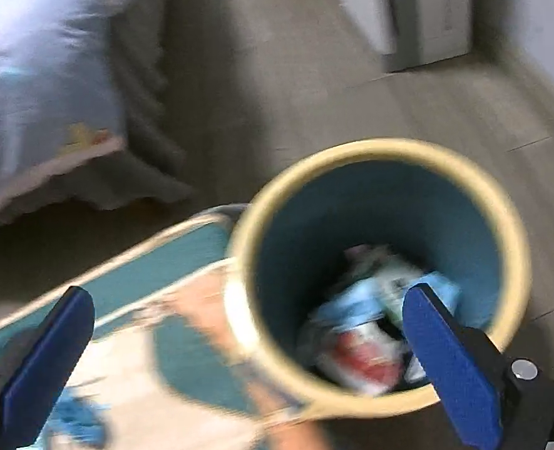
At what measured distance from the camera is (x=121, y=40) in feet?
2.08

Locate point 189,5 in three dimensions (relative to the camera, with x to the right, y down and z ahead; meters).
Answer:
(-0.330, -0.841, 1.284)

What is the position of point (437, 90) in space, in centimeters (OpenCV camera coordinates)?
(35.1, -27.9, 74.0)

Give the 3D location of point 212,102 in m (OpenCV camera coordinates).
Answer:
(-0.157, -0.301, 0.903)

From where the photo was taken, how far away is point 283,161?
2.447 feet

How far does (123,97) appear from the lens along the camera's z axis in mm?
614

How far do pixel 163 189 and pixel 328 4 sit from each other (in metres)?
0.80

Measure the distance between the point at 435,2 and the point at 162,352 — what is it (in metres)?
0.79

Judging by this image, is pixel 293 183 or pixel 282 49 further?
pixel 282 49

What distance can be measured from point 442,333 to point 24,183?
594 millimetres

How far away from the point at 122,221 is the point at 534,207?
0.80 m

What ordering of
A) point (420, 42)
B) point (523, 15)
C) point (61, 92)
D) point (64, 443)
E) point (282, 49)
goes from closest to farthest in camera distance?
point (64, 443) < point (61, 92) < point (523, 15) < point (420, 42) < point (282, 49)

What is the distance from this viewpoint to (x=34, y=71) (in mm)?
375

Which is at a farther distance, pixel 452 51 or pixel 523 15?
pixel 452 51

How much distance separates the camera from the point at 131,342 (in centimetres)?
36.1

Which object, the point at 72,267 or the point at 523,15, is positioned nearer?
the point at 523,15

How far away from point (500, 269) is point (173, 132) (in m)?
0.78

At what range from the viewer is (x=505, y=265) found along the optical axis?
0.931ft

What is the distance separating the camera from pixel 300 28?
0.99 m

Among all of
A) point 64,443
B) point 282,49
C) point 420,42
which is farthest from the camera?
point 282,49

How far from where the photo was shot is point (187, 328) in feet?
1.16

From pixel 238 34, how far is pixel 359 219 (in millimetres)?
853

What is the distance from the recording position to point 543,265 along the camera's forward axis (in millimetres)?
502
